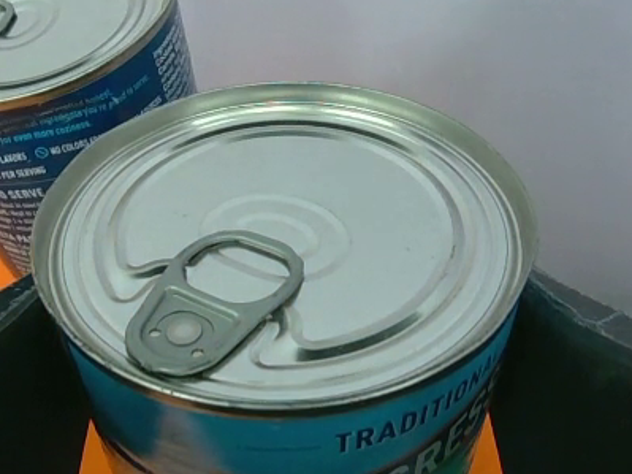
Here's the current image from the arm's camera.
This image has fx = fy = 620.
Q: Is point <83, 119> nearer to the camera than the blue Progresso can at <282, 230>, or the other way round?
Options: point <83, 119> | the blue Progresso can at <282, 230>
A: the blue Progresso can at <282, 230>
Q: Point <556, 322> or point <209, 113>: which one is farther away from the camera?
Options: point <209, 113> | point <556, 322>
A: point <209, 113>
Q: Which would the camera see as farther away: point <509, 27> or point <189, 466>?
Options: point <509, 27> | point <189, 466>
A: point <509, 27>
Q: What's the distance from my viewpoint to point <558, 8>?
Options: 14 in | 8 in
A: 14 in
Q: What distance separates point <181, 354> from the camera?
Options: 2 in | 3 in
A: 3 in
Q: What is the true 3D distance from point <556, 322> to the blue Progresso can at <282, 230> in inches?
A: 2 in
